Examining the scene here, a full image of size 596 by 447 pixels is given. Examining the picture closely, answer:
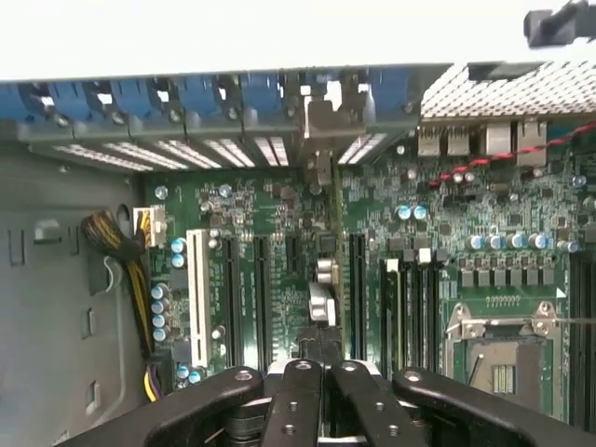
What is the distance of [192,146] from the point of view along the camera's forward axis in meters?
0.159

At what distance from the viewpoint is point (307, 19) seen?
8.8cm

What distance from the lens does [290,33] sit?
0.288 feet

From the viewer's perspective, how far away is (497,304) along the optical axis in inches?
9.56

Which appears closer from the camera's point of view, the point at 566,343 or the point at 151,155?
the point at 151,155

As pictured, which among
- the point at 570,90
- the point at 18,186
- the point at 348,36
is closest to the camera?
the point at 348,36

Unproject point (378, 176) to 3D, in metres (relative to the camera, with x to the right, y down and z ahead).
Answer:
(0.054, -0.034, 0.241)

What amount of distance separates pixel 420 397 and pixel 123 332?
0.618 feet

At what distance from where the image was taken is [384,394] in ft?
0.307

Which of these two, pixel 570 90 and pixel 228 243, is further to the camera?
pixel 228 243

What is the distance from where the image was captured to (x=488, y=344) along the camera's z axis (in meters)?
0.242

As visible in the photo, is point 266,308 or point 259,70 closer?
point 259,70

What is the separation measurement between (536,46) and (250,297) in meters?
0.201

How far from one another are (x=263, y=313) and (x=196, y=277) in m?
0.050

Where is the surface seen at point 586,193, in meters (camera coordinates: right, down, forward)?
(0.192, -0.023, 0.240)

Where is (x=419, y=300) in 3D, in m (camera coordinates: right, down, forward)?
(0.081, 0.047, 0.241)

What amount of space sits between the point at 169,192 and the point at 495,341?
0.784 feet

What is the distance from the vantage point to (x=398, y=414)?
0.270 feet

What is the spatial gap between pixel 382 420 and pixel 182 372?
0.642 ft

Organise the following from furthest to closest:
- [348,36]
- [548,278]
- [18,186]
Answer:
[548,278], [18,186], [348,36]

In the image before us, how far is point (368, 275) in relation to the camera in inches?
9.58

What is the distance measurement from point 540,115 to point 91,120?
0.224 metres

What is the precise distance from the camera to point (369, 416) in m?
0.082
